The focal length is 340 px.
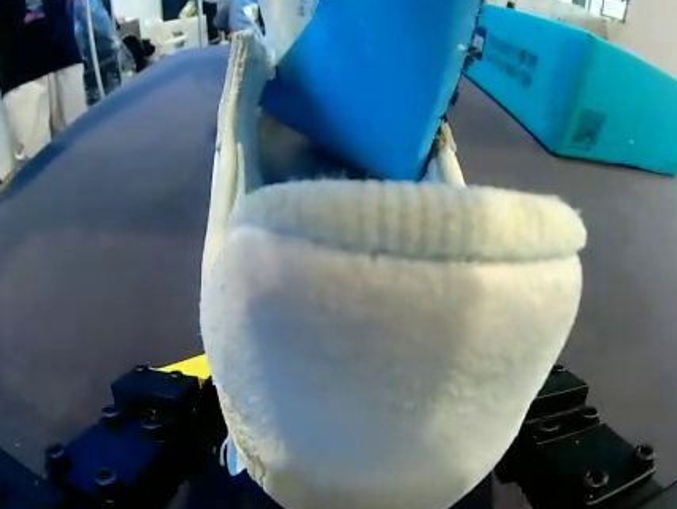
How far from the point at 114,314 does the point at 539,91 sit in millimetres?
435

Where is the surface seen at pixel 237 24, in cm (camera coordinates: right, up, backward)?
(-93.8, 202.6, -236.6)

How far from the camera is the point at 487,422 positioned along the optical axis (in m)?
0.054

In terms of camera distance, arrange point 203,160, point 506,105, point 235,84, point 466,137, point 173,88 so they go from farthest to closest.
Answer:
point 173,88
point 506,105
point 466,137
point 203,160
point 235,84

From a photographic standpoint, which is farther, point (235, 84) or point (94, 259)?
point (94, 259)

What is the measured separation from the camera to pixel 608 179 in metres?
0.266

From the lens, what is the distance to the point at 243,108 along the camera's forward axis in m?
0.096

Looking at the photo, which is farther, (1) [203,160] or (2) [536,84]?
(2) [536,84]

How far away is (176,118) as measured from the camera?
335mm

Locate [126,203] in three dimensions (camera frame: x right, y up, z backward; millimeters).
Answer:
(-166, 36, -220)

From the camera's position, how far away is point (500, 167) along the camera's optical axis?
266 millimetres

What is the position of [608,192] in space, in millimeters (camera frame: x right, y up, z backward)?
(268, 56, -249)

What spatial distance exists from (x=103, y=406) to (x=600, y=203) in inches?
15.16

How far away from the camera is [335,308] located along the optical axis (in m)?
0.048

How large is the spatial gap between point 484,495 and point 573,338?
0.318 ft

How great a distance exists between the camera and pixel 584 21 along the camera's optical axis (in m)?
3.891

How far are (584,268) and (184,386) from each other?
0.756 feet

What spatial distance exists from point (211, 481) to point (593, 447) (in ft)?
0.419

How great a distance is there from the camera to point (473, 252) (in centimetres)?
4.7

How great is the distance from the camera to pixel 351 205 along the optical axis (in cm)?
4.7

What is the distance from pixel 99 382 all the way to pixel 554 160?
0.408m

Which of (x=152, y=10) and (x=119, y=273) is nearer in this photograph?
(x=119, y=273)

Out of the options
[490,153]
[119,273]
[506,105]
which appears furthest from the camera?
[506,105]
